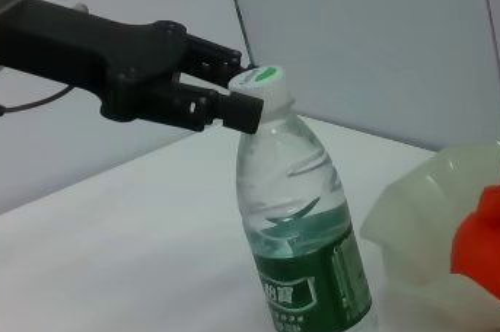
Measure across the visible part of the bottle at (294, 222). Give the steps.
Real span ≈ 5.8 cm
Endpoints: (246, 236), (347, 207)
Apparent span = √((347 - 246)² + (236 - 207)²) = 105 px
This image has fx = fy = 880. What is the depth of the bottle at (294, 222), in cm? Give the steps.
Depth = focal length · real span / apparent span = 880 · 5.8 / 105 = 48.6 cm
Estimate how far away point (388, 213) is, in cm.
57.3
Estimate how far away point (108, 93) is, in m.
0.449
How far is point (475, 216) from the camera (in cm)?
52.6
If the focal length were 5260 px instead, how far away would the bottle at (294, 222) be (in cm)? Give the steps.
Depth = focal length · real span / apparent span = 5260 · 5.8 / 105 = 290.6 cm
